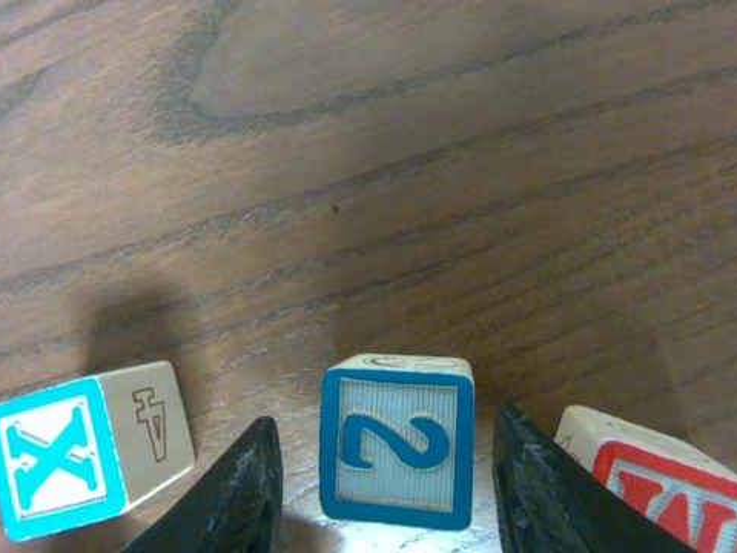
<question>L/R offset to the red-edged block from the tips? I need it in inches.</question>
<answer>2.1 in to the right, more or less.</answer>
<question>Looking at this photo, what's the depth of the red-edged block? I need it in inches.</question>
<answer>It's roughly 3.5 in from the lens.</answer>
